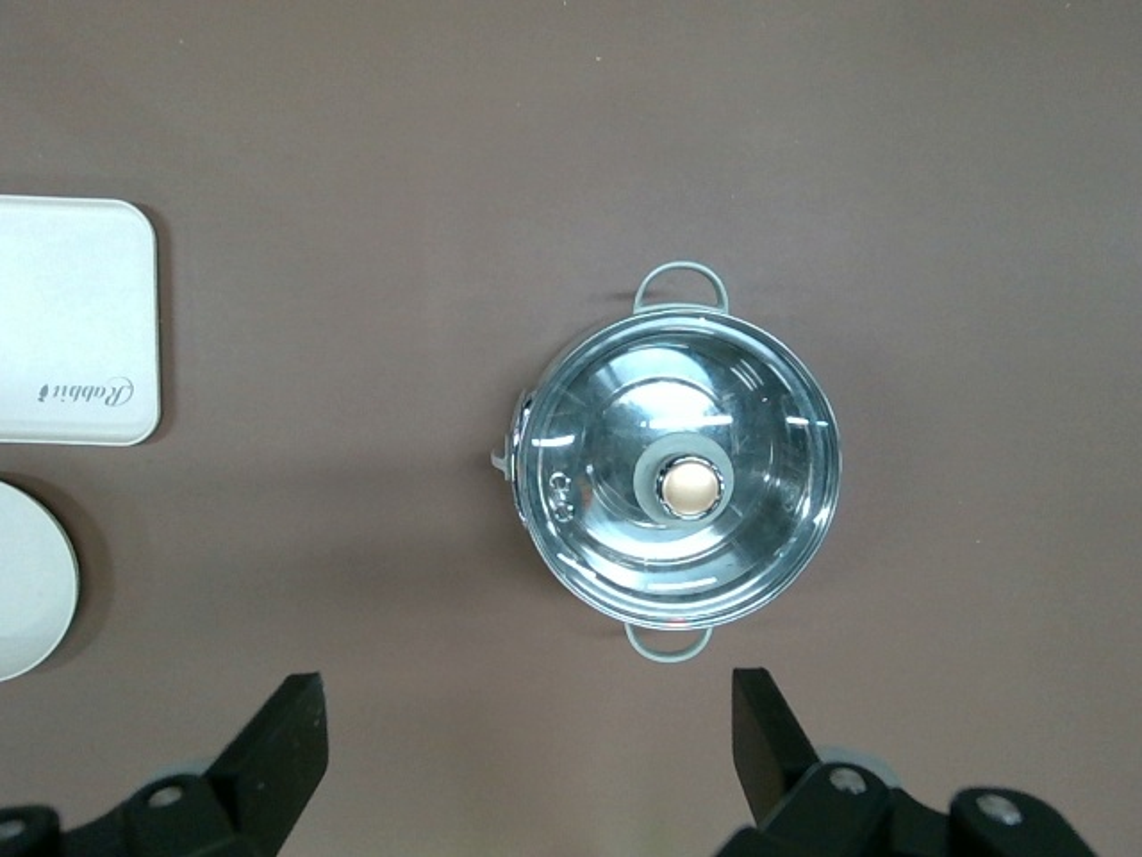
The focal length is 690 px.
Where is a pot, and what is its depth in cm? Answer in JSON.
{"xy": [677, 477], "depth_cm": 45.9}
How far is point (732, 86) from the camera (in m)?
0.604
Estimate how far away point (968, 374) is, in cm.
63.2
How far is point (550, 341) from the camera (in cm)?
62.7
